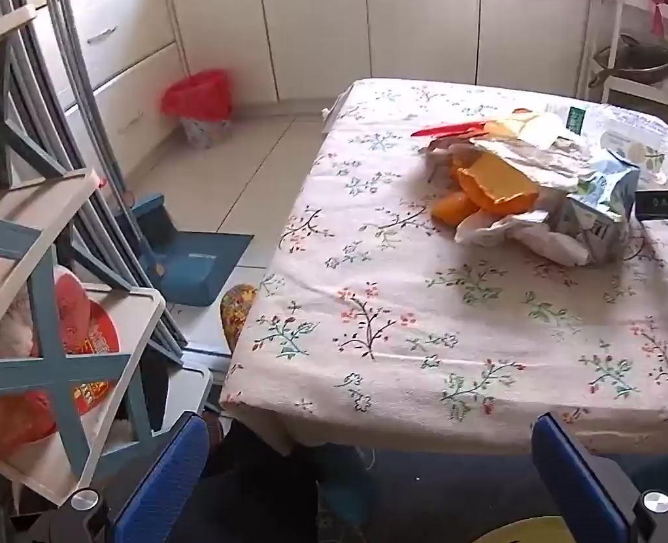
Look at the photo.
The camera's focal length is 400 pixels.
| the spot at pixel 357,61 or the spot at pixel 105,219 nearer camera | The spot at pixel 105,219 |
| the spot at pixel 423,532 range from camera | 48.4 centimetres |
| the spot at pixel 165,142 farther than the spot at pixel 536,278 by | 111.1 centimetres |
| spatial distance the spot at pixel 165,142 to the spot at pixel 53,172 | 119.0 centimetres |
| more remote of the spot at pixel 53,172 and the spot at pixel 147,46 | The spot at pixel 147,46 |
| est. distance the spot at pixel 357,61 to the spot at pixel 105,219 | 106.3 centimetres |
